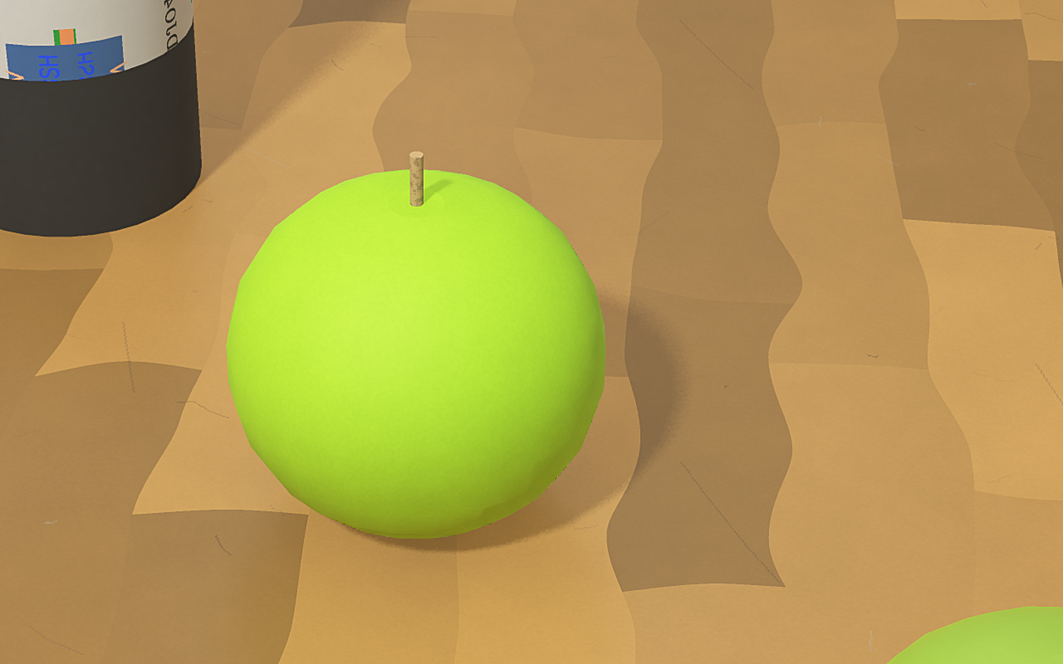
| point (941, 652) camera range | 14.6 inches |
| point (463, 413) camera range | 17.6 inches |
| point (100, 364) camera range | 20.9 inches |
